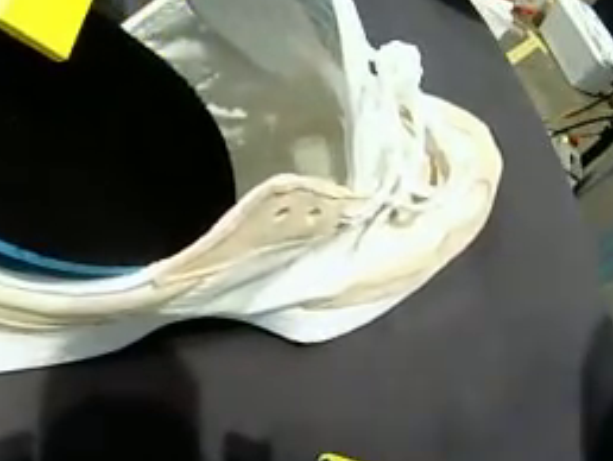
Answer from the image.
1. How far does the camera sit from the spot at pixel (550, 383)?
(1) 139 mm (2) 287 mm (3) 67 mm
(2) 287 mm
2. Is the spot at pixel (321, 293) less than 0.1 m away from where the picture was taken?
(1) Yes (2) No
(2) No
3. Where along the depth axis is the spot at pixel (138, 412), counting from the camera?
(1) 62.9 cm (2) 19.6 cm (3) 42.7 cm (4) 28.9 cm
(2) 19.6 cm
